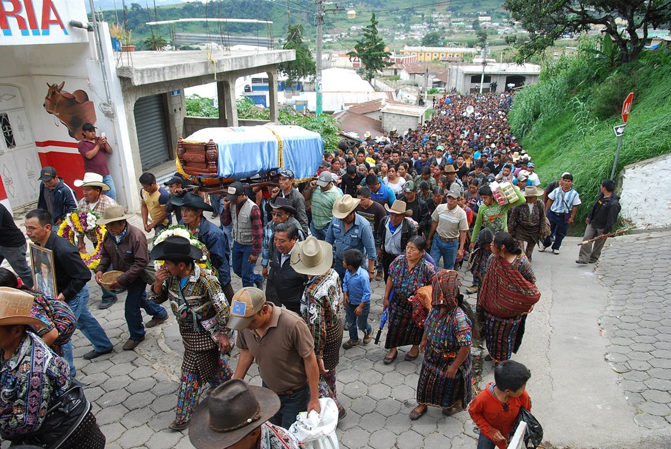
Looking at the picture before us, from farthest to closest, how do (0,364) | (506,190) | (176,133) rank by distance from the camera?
(176,133) → (506,190) → (0,364)

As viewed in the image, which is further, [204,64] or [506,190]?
[204,64]

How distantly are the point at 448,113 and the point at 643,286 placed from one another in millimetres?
32313

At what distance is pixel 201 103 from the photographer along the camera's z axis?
17266 millimetres

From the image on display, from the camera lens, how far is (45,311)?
3070mm

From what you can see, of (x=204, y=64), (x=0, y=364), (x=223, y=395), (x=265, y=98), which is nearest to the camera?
(x=223, y=395)

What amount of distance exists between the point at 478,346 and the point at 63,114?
28.2 feet

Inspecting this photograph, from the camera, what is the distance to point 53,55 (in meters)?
8.58

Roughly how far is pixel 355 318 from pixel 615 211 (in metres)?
4.82

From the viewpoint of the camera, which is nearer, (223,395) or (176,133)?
(223,395)

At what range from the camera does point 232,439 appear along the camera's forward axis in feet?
6.66

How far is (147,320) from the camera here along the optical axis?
5762mm

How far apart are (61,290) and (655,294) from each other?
23.2 feet

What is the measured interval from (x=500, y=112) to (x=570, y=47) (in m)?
43.9

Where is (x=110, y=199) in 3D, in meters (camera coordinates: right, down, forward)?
(-2.88, -0.32, 5.89)

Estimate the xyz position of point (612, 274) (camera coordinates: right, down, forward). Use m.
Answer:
(4.34, 0.78, 7.24)

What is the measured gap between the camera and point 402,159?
10219 millimetres

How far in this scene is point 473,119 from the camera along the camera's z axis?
3141 centimetres

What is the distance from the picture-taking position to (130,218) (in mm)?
9164

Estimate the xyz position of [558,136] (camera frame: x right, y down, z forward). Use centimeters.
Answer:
(858, -339, 1770)

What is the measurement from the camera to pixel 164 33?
5612cm

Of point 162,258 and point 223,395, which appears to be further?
point 162,258

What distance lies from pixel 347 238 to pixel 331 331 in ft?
6.45
